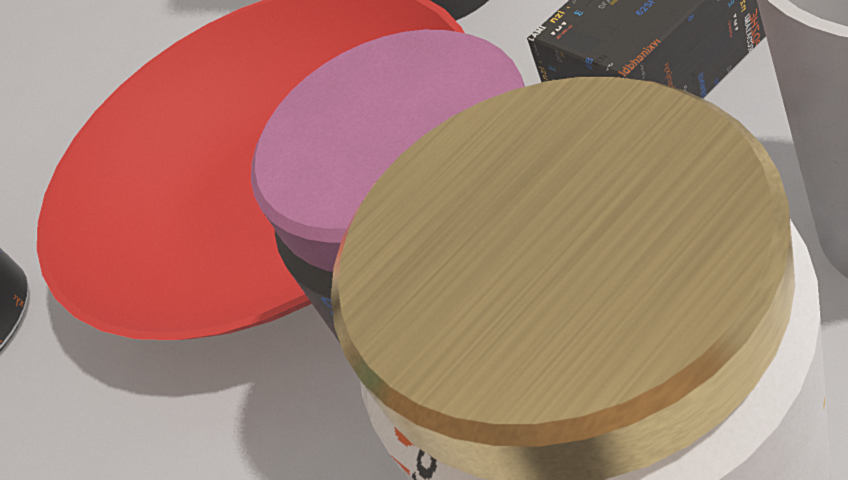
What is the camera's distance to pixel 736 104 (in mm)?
341

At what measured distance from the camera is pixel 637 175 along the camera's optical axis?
139 millimetres

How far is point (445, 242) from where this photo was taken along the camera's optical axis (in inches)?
5.65

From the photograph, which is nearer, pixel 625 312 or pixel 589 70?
pixel 625 312

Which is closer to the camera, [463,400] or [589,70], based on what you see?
[463,400]

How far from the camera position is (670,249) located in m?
0.129

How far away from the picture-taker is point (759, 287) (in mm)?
122

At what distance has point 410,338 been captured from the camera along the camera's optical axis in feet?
0.441

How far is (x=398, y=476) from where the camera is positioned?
292 millimetres

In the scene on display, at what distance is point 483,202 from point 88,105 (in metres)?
0.385

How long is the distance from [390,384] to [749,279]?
0.048 m

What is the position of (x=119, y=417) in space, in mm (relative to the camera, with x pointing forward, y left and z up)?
(345, 107, -62)

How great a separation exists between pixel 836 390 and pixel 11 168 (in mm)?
380

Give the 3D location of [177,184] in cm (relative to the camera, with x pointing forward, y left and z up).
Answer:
(40.9, 10.3, 2.3)

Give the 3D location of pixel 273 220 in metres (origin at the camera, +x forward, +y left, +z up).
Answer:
(0.209, 0.032, 0.004)

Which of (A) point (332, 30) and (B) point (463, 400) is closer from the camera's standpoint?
(B) point (463, 400)

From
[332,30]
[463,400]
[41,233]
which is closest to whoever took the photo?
[463,400]

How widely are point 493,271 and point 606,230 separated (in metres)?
0.017

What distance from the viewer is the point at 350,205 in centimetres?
20.1

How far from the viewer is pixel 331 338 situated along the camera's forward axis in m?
0.335

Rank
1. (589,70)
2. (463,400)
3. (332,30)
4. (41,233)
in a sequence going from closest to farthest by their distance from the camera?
(463,400) → (589,70) → (41,233) → (332,30)

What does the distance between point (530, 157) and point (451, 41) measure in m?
0.084

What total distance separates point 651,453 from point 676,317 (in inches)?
0.69
